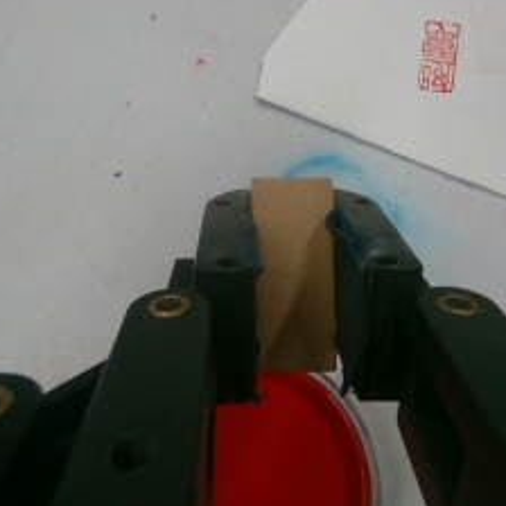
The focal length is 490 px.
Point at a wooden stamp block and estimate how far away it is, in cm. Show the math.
Position in the image: (297, 269)
Edge pixels: (292, 178), (295, 370)
Size in the image = √((295 - 292)² + (370 - 178)²) = 192 px
Actual size ≈ 4.0 cm
Distance = focal length × actual size / size in the image = 490 × 4.0 / 192 = 10.2 cm
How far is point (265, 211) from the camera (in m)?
0.101
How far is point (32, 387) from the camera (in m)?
0.065
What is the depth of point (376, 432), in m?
0.152
